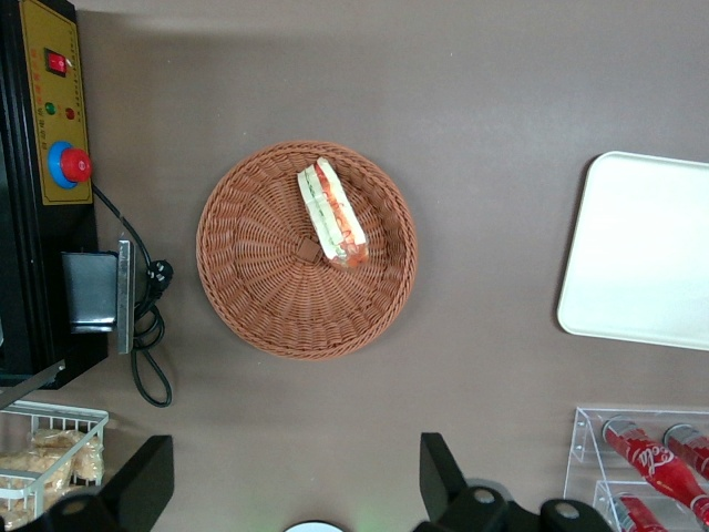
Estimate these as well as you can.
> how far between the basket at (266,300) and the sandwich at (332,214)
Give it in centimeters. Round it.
18cm.
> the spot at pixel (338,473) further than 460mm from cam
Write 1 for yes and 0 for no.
1
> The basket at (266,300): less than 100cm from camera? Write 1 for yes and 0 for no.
1
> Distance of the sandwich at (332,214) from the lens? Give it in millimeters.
511mm.
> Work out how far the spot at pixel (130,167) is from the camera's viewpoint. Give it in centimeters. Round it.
60cm.
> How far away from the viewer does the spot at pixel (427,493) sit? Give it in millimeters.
135mm.
